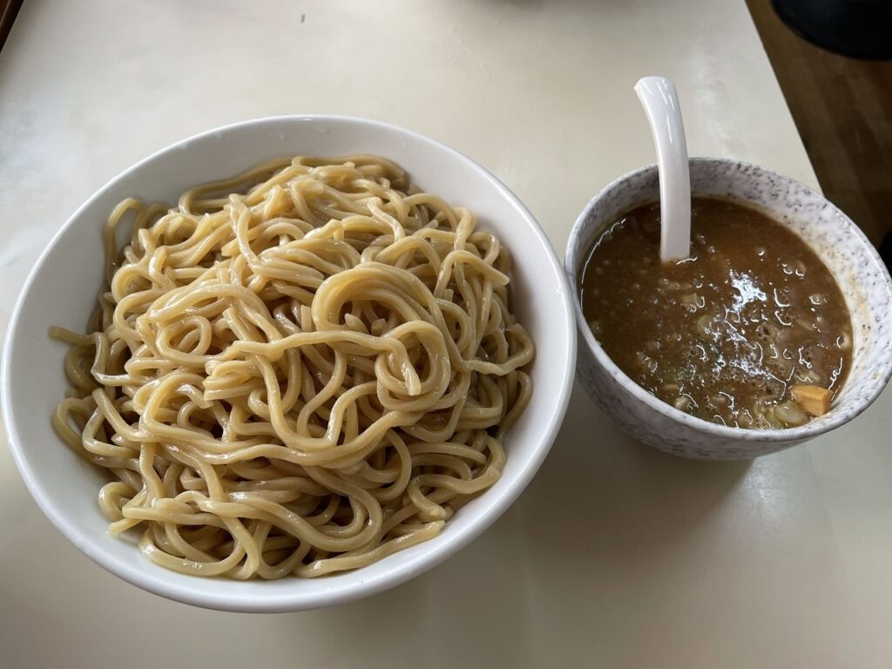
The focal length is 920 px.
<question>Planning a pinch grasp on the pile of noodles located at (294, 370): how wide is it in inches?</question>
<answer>About 7.3 inches.</answer>
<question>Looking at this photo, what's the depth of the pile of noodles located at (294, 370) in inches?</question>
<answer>About 14.4 inches.</answer>
